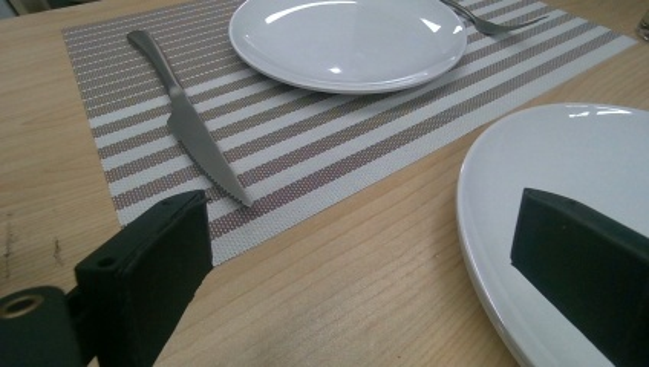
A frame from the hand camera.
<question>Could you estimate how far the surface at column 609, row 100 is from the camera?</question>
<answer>roughly 253 mm</answer>
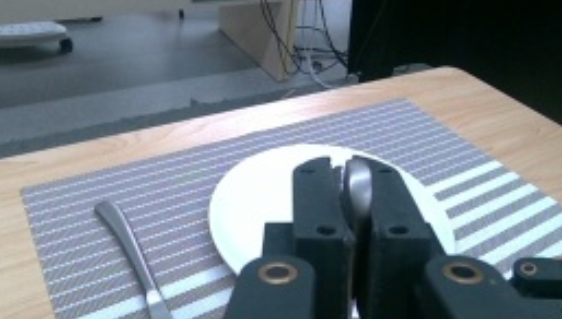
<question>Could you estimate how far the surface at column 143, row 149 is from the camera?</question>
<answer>roughly 466 mm</answer>
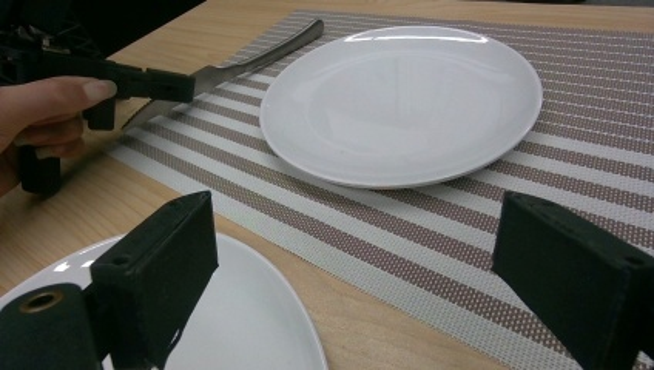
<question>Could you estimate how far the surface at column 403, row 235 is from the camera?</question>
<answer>roughly 186 mm</answer>
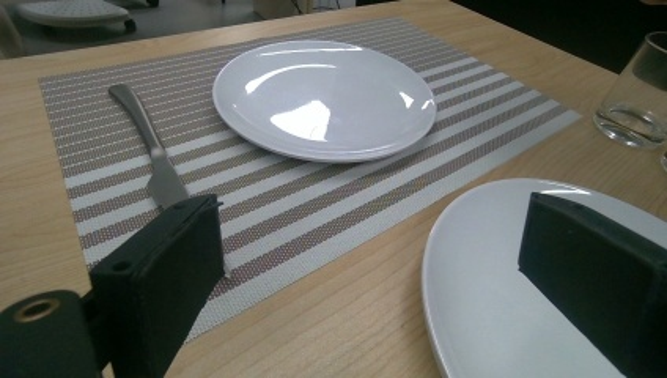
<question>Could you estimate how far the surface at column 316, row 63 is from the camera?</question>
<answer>roughly 365 mm</answer>
